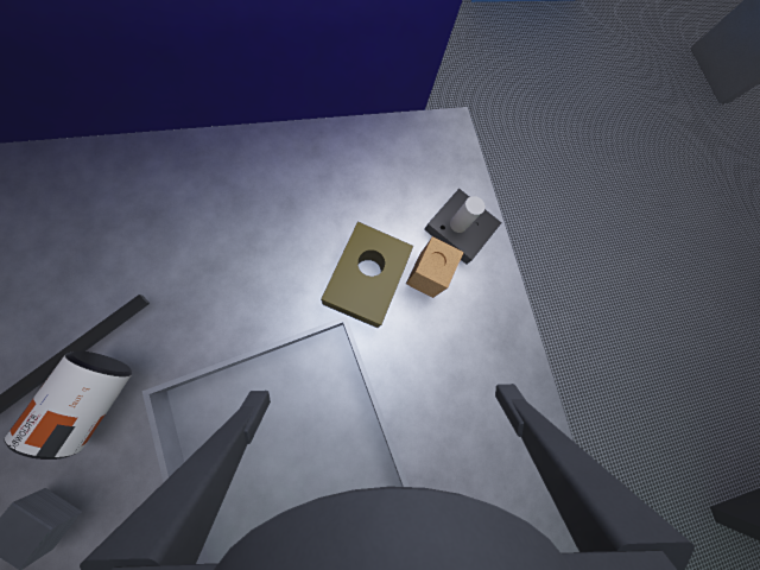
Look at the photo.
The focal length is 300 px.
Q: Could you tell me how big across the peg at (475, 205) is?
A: about 3.1 cm
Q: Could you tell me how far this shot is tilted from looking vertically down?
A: about 16 deg
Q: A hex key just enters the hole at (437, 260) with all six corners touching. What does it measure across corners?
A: about 2.7 cm
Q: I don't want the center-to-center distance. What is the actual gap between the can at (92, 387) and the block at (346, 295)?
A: about 27.1 cm
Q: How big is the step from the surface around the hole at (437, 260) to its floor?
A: about 0.6 cm
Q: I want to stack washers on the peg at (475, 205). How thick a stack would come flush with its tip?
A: about 6.9 cm
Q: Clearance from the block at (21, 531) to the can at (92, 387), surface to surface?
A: about 5.9 cm
